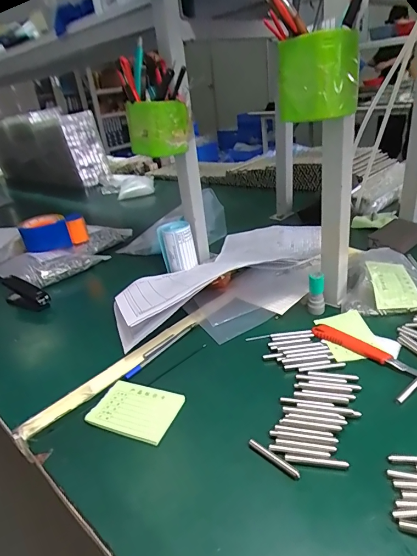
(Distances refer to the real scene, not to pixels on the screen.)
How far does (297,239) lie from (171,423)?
48.1 centimetres

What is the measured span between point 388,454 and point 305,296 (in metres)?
0.28

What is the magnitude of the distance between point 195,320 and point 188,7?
0.52 meters

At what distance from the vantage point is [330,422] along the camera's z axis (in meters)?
0.39

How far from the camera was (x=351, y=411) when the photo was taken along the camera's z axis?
39.9 cm

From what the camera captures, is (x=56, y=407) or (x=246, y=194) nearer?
(x=56, y=407)

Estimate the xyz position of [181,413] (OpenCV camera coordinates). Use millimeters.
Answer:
(-31, 157, 438)

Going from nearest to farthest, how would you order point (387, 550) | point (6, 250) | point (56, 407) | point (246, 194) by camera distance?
point (387, 550) < point (56, 407) < point (6, 250) < point (246, 194)

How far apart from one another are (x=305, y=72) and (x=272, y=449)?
1.283 ft

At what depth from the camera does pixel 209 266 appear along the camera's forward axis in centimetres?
73.5

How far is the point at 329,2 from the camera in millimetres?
435

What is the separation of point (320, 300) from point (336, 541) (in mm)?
335

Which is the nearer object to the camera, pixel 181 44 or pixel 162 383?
pixel 162 383

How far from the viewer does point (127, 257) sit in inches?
35.48

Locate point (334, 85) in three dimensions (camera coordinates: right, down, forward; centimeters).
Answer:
(13.4, -20.4, 40.1)

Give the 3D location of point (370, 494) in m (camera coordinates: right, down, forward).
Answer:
(0.141, 0.189, 0.324)

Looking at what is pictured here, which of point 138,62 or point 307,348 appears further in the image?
point 138,62

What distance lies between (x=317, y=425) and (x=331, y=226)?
27.9 cm

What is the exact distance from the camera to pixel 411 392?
0.42 meters

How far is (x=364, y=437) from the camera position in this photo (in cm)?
37.3

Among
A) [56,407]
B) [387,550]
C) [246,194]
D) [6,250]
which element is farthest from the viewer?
[246,194]

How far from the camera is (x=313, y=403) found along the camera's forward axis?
414 millimetres

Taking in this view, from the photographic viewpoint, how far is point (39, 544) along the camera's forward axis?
192.1cm
